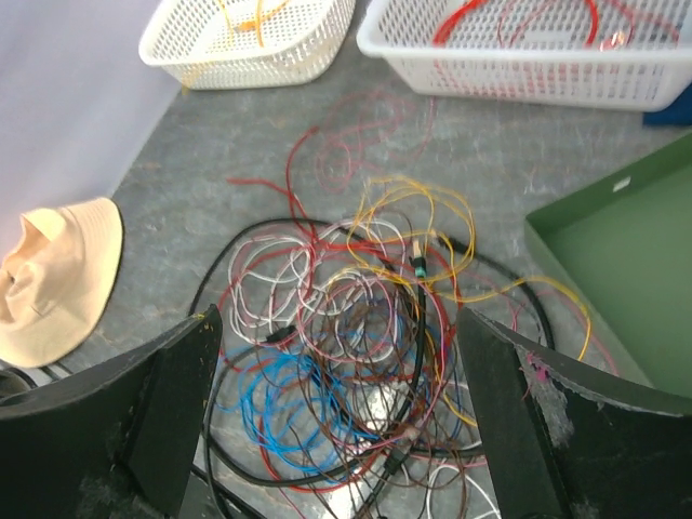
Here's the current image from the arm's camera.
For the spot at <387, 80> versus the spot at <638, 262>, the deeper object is the spot at <387, 80>.
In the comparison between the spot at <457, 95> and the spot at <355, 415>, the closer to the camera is the spot at <355, 415>.
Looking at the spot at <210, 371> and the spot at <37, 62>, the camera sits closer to the spot at <210, 371>.
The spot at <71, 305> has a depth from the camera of 23.1 in.
